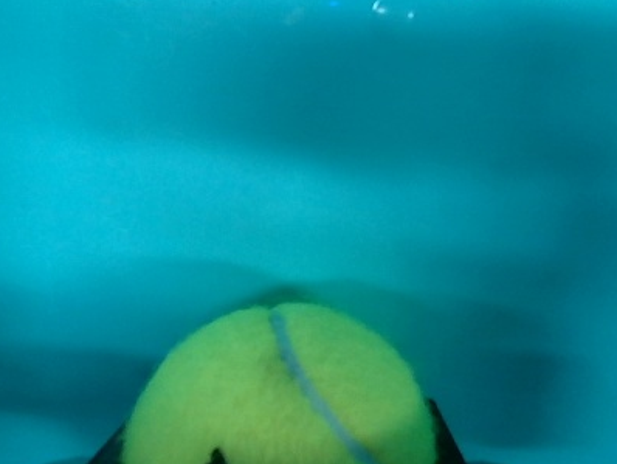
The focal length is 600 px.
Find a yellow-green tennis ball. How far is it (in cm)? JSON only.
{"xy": [279, 457], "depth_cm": 10.8}
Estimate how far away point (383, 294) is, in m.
0.150
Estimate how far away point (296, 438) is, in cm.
10.9
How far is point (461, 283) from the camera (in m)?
0.148
